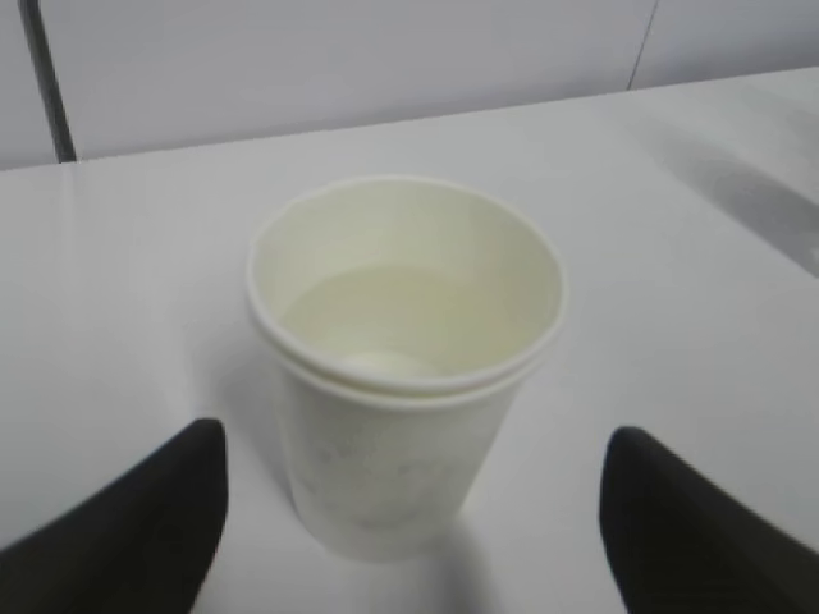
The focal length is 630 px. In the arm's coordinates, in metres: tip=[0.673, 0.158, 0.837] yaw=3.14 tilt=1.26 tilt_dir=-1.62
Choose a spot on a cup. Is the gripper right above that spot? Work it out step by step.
Cup: pixel (385, 248)
Going straight down, the gripper lands: below the image
Error right in the image ≈ -0.009 m
Error up in the image ≈ 0.070 m
Image right, in the arm's axes = (cos(yaw), sin(yaw)) = (cos(3.14), sin(3.14)) = (-1.000, 0.002)
Image up, in the arm's axes = (-sin(yaw), cos(yaw)) = (-0.002, -1.000)
Move = error right × image right + error up × image up = -0.009 × (-1.000, 0.002) + 0.070 × (-0.002, -1.000) = (0.009, -0.070) m
New position = tip + move = (0.673, 0.158) + (0.009, -0.070) = (0.682, 0.088) m
Length of the move = √(0.009² + (-0.070)²) = 0.071 m
Lined up (within 0.02 m)? 0.071 ≥ 0.02, so no
